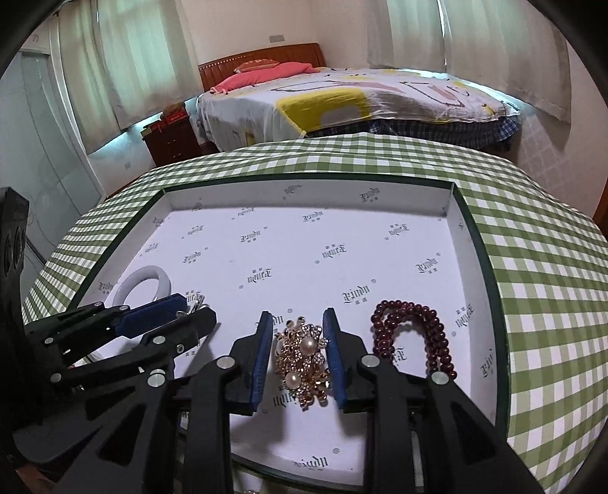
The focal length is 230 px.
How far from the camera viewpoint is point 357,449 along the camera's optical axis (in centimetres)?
8.6

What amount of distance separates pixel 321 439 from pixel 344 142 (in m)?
0.415

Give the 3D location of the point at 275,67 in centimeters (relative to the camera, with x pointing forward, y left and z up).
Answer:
(154.4, 18.2, 172.5)

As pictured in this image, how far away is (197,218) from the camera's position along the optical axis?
0.250 metres

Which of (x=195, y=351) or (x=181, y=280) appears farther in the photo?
(x=181, y=280)

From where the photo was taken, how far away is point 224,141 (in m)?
1.043

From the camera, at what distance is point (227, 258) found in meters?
0.194

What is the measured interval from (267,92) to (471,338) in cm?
72.5

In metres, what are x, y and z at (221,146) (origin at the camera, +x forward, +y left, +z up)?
(1.209, 0.439, 0.679)

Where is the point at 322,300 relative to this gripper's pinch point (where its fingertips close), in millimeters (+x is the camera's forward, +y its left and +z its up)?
(22, -16, 11)

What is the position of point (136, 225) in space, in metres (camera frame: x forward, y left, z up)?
(0.228, 0.190, 0.042)

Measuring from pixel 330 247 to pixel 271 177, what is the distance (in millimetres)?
93

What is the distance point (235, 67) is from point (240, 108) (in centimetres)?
189.3

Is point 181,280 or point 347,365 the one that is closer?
point 347,365

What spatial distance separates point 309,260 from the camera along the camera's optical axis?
6.96 inches

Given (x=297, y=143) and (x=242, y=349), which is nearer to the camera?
(x=242, y=349)

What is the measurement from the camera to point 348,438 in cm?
9.1

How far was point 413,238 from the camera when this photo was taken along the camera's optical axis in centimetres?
17.2

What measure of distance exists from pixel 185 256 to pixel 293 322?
13.3 centimetres

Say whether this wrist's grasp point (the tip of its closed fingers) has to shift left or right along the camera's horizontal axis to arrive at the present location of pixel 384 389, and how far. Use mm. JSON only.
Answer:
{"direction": "right", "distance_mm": 27}

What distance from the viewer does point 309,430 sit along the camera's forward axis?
0.098 metres

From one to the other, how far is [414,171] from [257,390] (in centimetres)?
26.8

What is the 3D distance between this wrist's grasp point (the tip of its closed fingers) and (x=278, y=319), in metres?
0.022

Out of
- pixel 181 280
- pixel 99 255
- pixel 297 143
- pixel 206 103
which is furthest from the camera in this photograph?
pixel 206 103

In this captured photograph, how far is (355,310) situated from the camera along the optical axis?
14.2 centimetres

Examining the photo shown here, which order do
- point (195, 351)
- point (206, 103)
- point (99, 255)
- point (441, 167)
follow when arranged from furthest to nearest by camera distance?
point (206, 103)
point (99, 255)
point (441, 167)
point (195, 351)

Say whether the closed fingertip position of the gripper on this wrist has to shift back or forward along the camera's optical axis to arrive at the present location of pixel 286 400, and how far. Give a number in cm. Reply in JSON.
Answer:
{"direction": "back", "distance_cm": 1.8}
